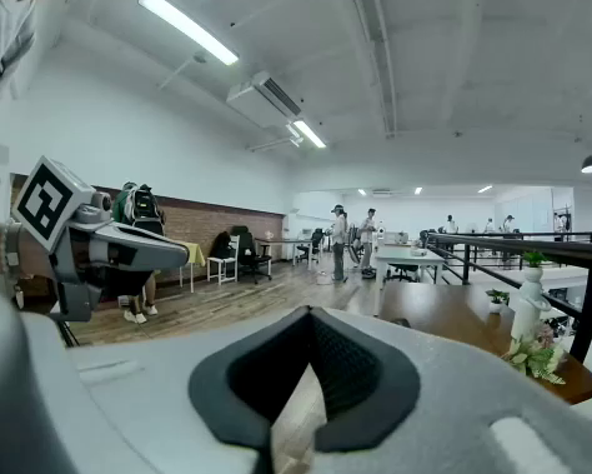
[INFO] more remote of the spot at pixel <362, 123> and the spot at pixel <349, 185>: The spot at pixel <349, 185>.
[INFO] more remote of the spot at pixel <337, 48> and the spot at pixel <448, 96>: The spot at pixel <448, 96>.
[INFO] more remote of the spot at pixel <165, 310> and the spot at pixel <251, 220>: The spot at pixel <251, 220>.
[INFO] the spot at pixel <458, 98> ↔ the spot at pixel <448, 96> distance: 0.7 ft.
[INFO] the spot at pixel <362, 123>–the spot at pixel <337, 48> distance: 6.5 ft.
